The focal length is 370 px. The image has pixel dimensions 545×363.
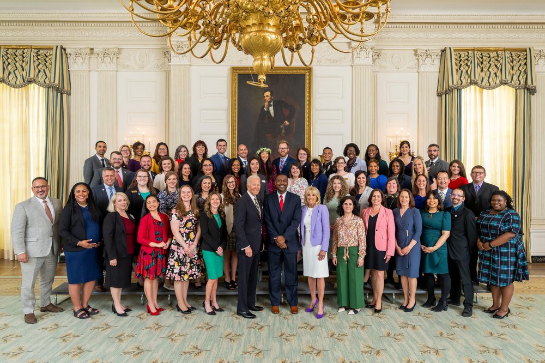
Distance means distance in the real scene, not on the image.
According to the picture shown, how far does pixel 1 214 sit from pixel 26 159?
1.29 metres

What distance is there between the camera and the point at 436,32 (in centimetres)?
807

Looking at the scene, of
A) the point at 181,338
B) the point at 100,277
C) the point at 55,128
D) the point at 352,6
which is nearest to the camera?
the point at 352,6

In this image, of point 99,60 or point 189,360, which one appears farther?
point 99,60

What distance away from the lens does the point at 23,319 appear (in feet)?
14.9

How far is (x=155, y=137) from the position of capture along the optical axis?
8.16 metres

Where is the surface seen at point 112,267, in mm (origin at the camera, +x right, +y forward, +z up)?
(-1952, 4570, -1054)

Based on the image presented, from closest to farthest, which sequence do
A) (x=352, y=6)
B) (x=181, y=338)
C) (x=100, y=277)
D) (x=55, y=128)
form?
(x=352, y=6) < (x=181, y=338) < (x=100, y=277) < (x=55, y=128)

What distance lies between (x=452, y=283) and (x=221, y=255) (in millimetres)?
3129

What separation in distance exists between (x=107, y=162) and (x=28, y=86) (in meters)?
3.27

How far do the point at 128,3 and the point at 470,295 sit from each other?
8.04 meters

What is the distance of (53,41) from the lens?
802cm

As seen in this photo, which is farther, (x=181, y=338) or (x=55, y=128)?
(x=55, y=128)

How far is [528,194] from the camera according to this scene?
7852mm

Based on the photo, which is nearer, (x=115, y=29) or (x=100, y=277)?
(x=100, y=277)

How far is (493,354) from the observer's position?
3746 mm

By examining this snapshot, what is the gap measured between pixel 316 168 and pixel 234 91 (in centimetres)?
307

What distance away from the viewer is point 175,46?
7.91 meters

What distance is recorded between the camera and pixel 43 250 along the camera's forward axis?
4551 millimetres

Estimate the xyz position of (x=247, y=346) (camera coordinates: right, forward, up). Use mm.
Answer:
(-254, 3834, -1693)

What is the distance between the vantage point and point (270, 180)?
6098 mm

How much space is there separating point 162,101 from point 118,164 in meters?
2.82

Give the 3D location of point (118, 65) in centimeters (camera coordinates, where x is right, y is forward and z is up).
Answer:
(-335, 816, 252)
